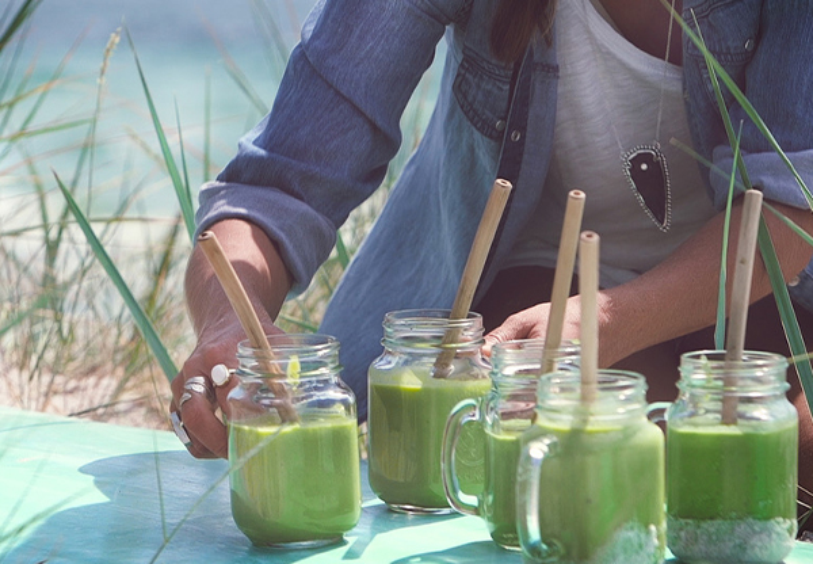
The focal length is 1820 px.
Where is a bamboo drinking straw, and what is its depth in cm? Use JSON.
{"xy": [741, 298], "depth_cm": 102.8}
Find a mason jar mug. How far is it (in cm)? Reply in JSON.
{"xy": [293, 444], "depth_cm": 109.3}
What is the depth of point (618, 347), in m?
1.382
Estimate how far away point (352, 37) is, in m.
1.525
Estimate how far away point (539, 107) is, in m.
1.566
